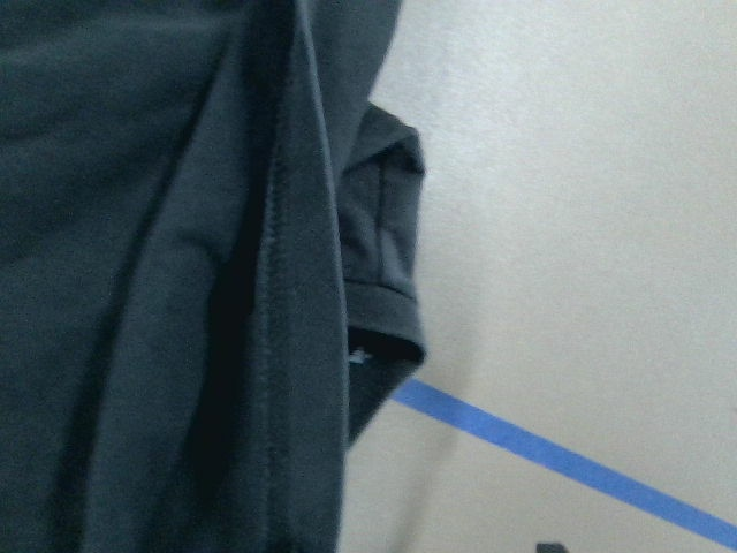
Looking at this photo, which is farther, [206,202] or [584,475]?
[584,475]

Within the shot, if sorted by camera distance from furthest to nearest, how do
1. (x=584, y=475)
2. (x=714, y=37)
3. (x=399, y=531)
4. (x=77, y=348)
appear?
(x=714, y=37) > (x=584, y=475) > (x=399, y=531) > (x=77, y=348)

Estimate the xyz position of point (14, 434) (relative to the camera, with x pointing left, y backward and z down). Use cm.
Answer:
(10.7, -16.0, 4.8)

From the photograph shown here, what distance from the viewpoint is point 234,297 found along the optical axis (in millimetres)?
170

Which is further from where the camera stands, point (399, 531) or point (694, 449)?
point (694, 449)

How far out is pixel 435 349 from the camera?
196 mm

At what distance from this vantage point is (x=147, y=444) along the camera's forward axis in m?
0.17

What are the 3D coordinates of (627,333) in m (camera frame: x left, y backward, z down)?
(-0.109, -0.225, 0.025)

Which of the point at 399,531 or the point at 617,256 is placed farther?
the point at 617,256

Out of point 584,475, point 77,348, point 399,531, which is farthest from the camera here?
point 584,475

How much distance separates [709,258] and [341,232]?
0.18 metres

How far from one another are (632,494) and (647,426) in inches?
1.14

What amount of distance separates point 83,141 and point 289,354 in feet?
0.30

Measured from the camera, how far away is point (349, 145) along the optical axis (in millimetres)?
174

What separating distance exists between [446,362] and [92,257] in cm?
12.5

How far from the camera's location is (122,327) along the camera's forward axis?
16.4cm

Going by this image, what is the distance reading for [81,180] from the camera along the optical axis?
16.6 cm

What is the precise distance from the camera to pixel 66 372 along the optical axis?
6.44 inches

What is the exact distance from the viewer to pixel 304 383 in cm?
16.5

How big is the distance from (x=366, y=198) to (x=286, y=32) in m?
0.06

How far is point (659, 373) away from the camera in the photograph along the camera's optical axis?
0.754 ft

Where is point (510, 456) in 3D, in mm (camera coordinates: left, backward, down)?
(-54, -204, 70)

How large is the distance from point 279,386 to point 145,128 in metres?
0.09
